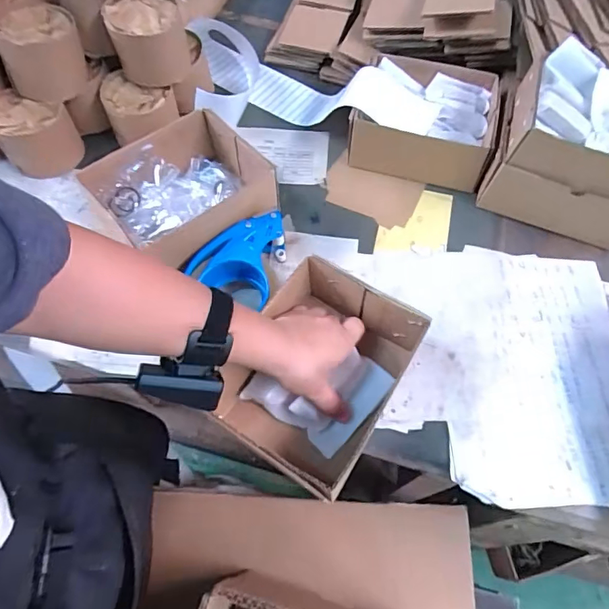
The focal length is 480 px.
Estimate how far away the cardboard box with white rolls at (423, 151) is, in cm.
69.3
